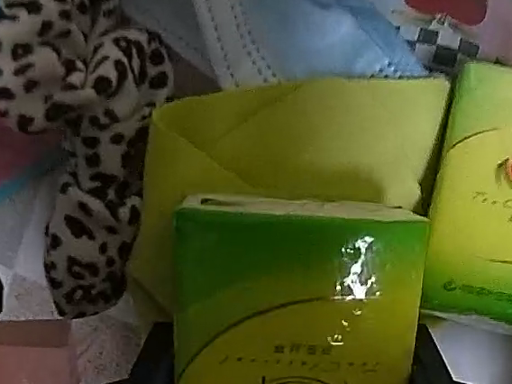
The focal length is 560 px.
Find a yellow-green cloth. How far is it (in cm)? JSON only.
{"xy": [292, 132], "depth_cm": 12.8}
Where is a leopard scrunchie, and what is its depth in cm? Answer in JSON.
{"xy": [85, 95], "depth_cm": 11.1}
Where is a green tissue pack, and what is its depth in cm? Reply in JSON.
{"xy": [299, 349], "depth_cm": 10.0}
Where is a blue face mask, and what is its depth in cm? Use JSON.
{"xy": [273, 14], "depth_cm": 13.3}
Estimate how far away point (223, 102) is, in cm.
12.5
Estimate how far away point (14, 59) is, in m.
0.107
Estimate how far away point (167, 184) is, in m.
0.119
